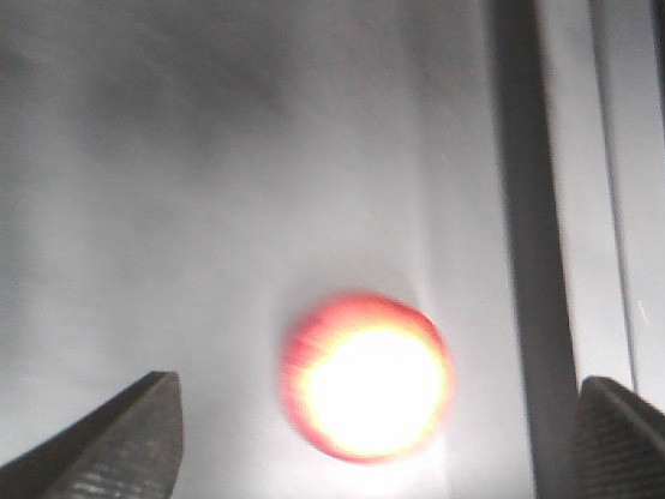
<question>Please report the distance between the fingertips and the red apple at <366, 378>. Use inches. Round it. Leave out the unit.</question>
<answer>5</answer>
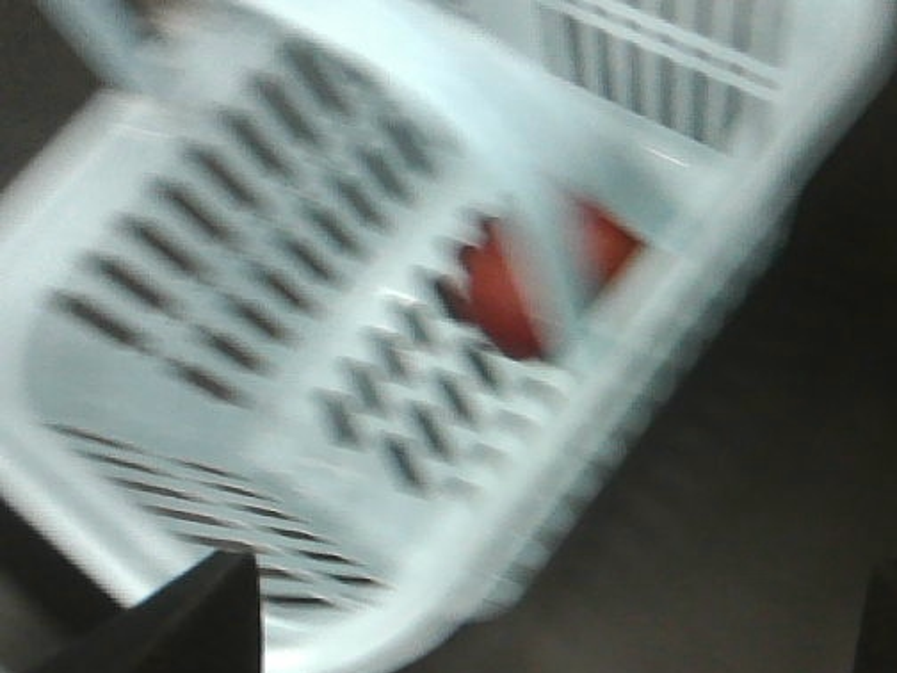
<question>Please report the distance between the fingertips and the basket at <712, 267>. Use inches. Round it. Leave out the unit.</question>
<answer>6</answer>
